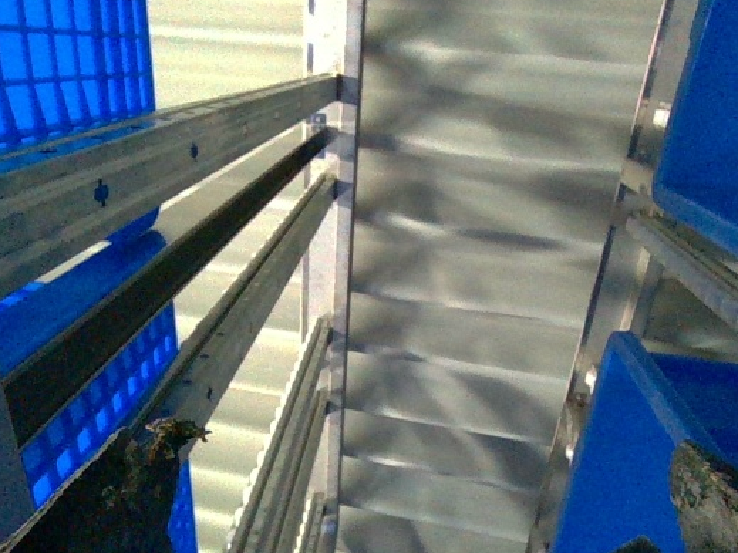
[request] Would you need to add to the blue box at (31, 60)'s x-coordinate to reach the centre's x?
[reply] yes
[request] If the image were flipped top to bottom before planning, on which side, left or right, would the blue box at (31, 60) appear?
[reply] left
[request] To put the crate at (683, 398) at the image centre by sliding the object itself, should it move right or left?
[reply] left
